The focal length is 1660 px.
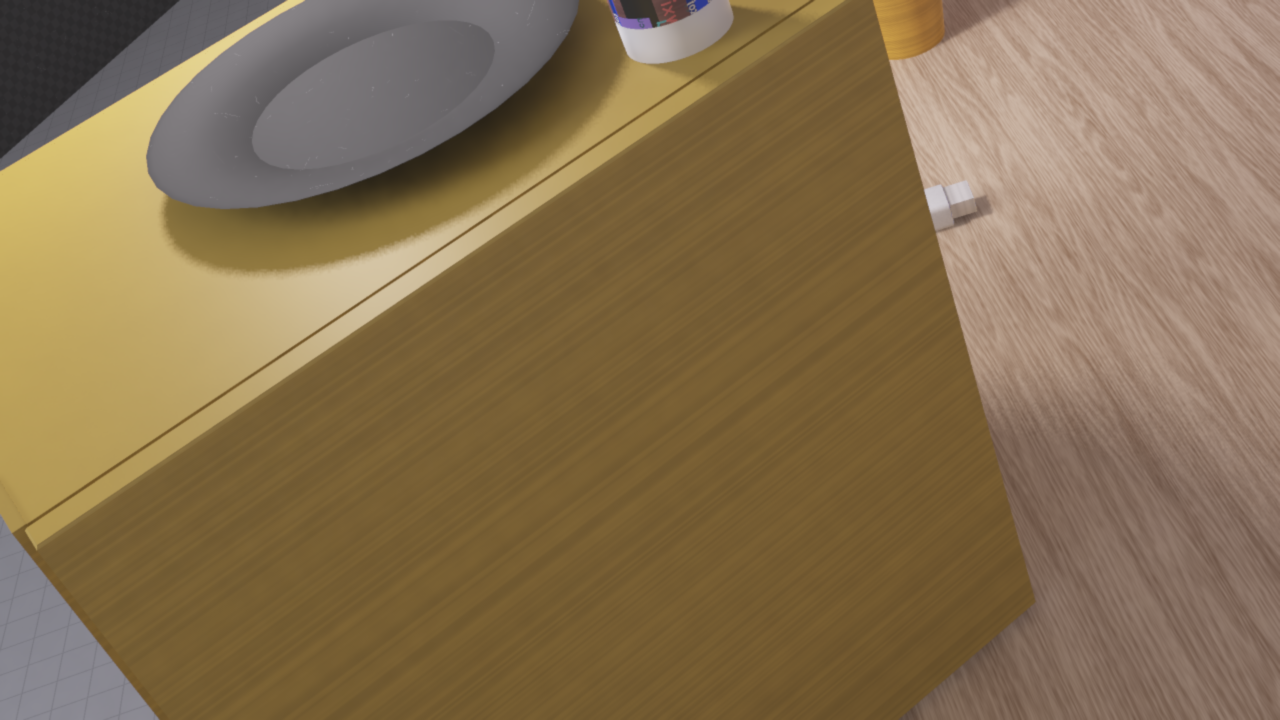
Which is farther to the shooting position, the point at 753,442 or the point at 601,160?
the point at 753,442

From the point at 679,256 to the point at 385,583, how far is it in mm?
159

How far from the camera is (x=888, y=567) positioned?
29.32 inches

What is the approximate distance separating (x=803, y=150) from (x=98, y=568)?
0.29m

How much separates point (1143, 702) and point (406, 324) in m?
0.40

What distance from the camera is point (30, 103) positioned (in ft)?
11.49

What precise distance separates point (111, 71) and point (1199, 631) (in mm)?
3266

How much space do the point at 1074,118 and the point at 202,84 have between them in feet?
2.10

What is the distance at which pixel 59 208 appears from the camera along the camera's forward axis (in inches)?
27.47

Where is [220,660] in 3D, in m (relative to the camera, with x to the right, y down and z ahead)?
(-0.143, 0.102, 0.565)

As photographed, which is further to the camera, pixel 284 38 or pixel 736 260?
pixel 284 38

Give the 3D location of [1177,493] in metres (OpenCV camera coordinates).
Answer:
(0.274, 0.068, 0.845)

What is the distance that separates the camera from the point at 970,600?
78.8 centimetres

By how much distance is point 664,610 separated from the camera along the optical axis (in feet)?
2.22

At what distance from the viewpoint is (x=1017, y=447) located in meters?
0.91

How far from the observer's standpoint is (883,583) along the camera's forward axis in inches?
29.41

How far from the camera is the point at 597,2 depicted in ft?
2.23

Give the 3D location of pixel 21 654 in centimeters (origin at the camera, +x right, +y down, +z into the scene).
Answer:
(-80.1, 38.2, 215.1)

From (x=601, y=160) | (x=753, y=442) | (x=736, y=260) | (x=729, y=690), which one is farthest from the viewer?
(x=729, y=690)

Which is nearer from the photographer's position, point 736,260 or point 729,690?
point 736,260

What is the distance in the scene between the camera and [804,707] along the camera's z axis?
74.8 centimetres

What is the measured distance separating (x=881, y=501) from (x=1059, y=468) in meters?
0.20

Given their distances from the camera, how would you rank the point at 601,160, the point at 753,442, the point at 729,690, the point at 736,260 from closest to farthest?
the point at 601,160
the point at 736,260
the point at 753,442
the point at 729,690
